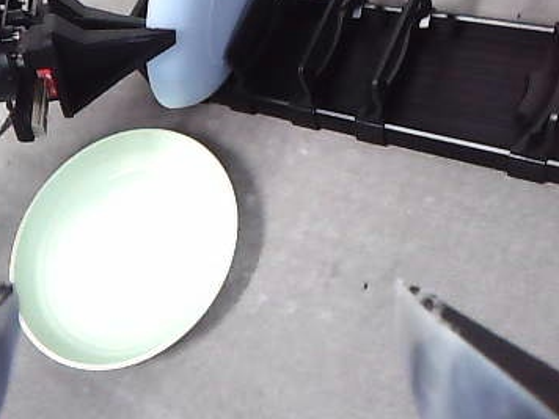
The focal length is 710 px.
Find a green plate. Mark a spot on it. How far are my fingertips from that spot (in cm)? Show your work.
Where the fingertips would meet: at (220, 302), depth ≈ 13.4 cm
Green plate: at (126, 237), depth ≈ 58.0 cm
Forward = object depth − fingertip depth = 58.0 − 13.4 = 44.6 cm
Right of the fingertips ≈ -7.8 cm
Down from the fingertips ≈ 3.4 cm
Straight-line distance = √(forward² + right² + down²) = √(44.6² + (-7.8)² + 3.4²) = 45.4 cm
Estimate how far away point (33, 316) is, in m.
0.557
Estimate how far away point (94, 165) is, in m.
0.606
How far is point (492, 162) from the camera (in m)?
0.489
